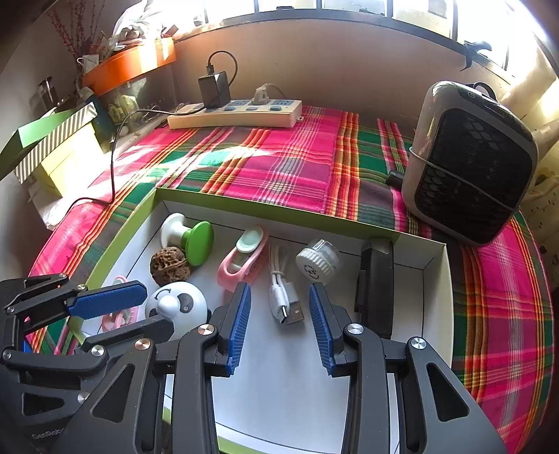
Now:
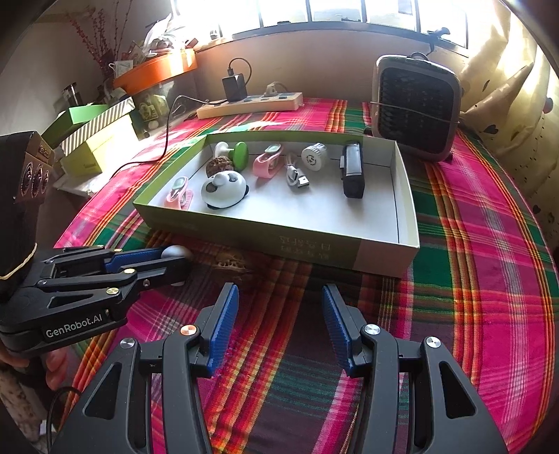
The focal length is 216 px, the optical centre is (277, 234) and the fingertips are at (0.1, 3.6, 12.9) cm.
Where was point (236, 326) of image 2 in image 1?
out of view
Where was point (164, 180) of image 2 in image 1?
[102, 274]
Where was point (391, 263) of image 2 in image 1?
out of view
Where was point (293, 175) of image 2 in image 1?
[281, 313]
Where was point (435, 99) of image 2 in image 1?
[506, 175]
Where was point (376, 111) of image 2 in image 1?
[418, 169]
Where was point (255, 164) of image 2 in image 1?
[220, 274]
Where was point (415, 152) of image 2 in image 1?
[456, 236]
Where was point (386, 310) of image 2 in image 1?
out of view
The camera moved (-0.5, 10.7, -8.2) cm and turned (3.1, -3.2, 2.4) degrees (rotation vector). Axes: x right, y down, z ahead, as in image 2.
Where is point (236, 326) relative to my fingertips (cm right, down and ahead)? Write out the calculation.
In image 1: out of view, so can't triangulate
Depth by eye ~ 12.7 cm
Right of the camera ~ -2.7 cm
Down from the camera ~ 5.9 cm
From the fingertips = (right, down, depth) - fingertips = (-2.7, 5.9, 12.7) - (0.1, 3.6, 12.9) = (-2.8, 2.3, -0.2) cm
Between the fingers? no
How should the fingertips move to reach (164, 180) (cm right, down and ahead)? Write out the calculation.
In image 1: (102, 274)
Lens distortion: too large to triangulate
Depth by eye ~ 20.9 cm
Right of the camera ~ -12.5 cm
Down from the camera ~ -5.9 cm
From the fingertips = (right, down, depth) - fingertips = (-12.5, -5.9, 20.9) - (0.1, 3.6, 12.9) = (-12.6, -9.5, 8.0) cm
Between the fingers? no
